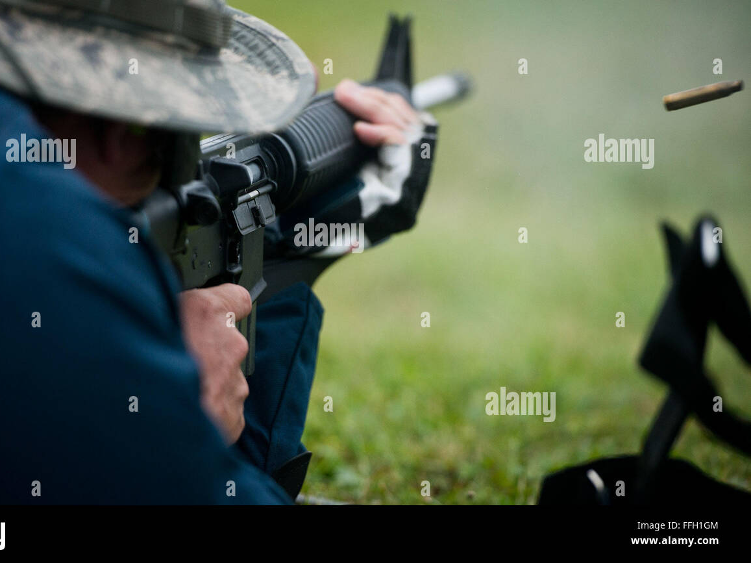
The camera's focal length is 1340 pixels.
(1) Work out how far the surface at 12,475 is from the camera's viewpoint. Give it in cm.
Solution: Roughly 73.1 centimeters from the viewpoint.
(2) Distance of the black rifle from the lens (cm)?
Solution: Around 112.0 centimeters.
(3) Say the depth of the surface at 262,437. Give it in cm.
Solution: Maybe 108.3 centimeters.
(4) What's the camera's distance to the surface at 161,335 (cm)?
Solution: Estimated at 73.8 centimeters.
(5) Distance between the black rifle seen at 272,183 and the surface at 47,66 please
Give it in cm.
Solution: Roughly 37.8 centimeters in a straight line.
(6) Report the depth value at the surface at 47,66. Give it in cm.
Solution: About 76.2 centimeters from the camera.
